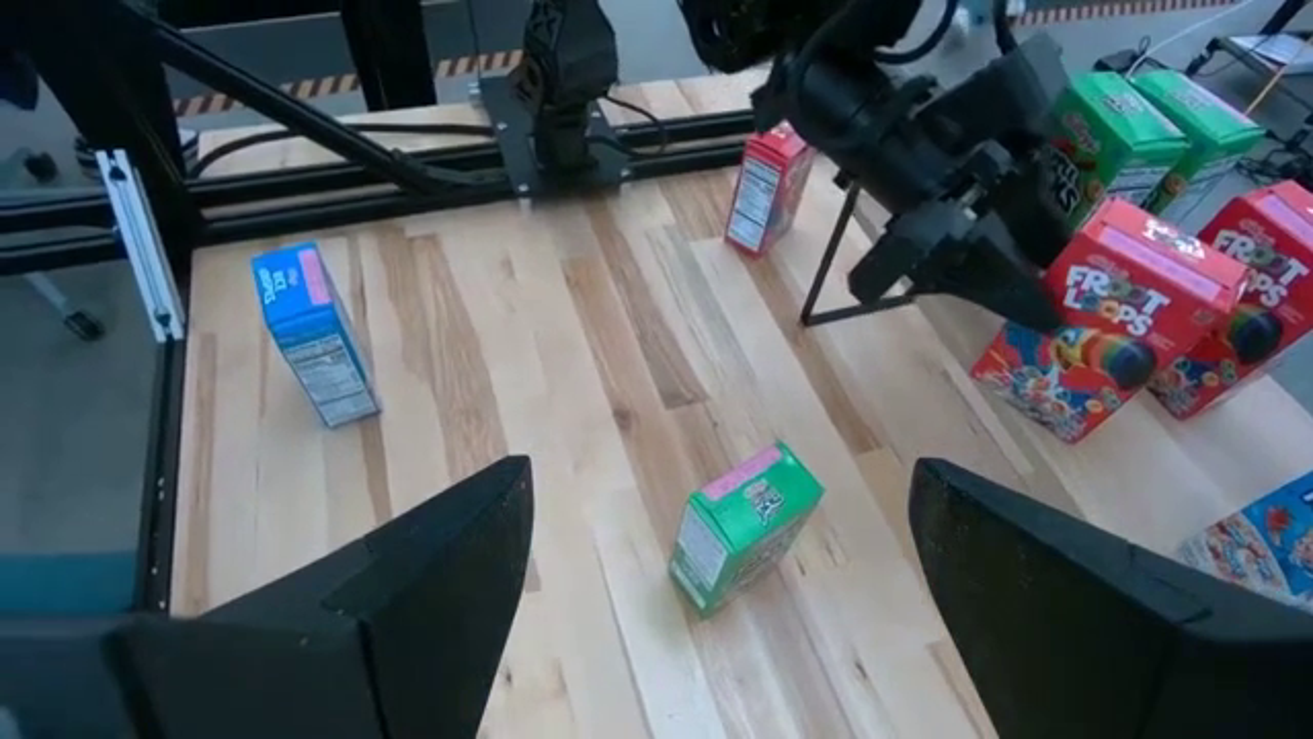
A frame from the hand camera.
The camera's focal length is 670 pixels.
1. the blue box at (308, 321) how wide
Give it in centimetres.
4.5 centimetres
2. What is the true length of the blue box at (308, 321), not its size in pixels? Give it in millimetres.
137 millimetres
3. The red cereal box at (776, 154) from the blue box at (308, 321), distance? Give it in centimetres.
39.6 centimetres
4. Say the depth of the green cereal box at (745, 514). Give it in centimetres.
37.3 centimetres
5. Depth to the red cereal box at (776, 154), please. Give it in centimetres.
58.1 centimetres
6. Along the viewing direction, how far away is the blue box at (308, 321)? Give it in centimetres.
43.0 centimetres
